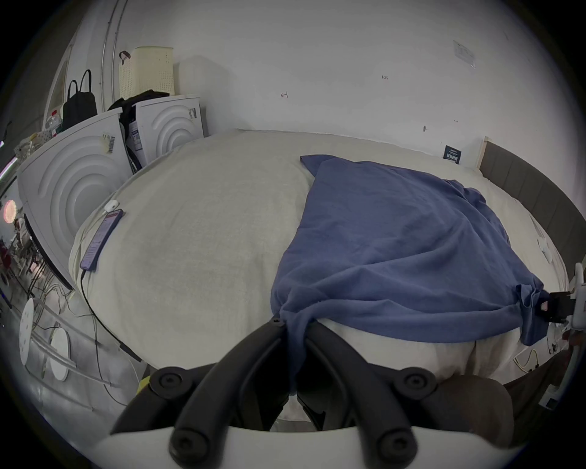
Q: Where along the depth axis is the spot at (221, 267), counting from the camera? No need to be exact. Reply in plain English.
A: I'd say 190 mm.
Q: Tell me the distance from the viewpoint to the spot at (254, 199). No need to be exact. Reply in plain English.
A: Close to 295 mm.
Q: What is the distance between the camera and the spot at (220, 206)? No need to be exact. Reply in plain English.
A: That's 283 mm.
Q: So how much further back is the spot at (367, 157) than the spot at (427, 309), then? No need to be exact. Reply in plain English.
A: Depth difference is 383 mm.
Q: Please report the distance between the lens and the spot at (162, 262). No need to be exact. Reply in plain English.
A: 192 mm from the camera.
